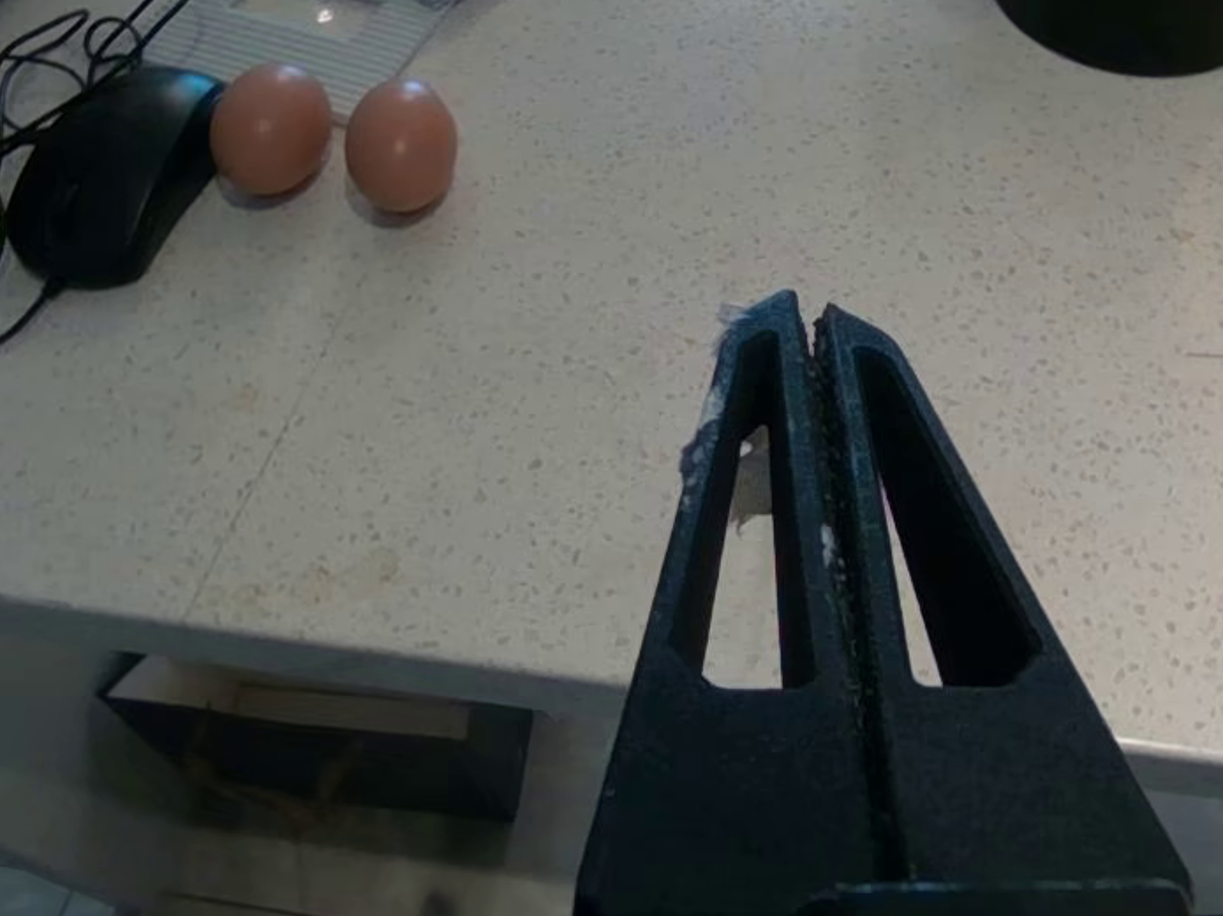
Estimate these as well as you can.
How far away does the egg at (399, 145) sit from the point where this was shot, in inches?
The camera is 17.6in from the egg at (399, 145).
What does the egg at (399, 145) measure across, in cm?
About 4.3cm across.
